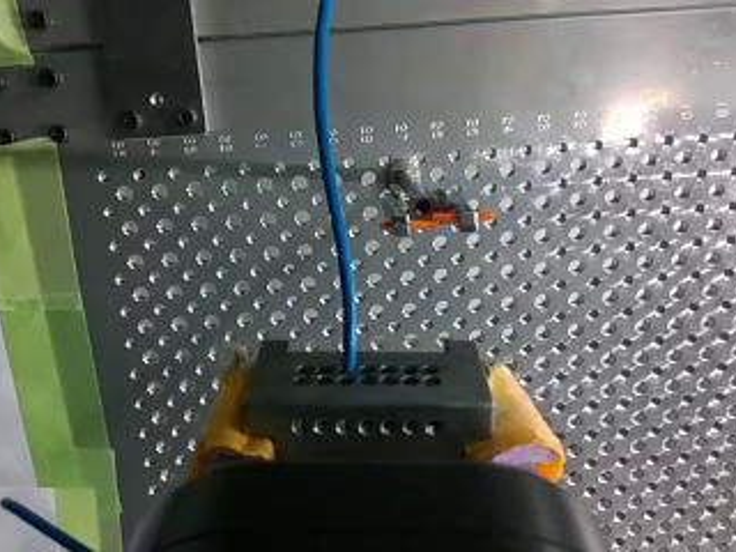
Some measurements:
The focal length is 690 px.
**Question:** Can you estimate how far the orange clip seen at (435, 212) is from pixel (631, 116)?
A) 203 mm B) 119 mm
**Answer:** A) 203 mm

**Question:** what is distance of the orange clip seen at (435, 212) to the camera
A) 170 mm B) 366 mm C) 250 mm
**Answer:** C) 250 mm

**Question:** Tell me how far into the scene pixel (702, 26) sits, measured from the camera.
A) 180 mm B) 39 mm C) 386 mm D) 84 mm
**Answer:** C) 386 mm

